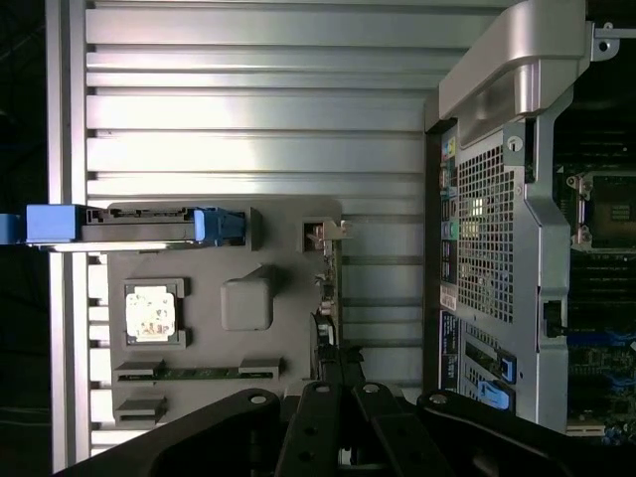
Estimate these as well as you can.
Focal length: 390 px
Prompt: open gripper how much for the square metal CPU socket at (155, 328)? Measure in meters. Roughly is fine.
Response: 0.05 m

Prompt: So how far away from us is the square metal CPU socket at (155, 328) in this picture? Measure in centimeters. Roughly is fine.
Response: 35 cm

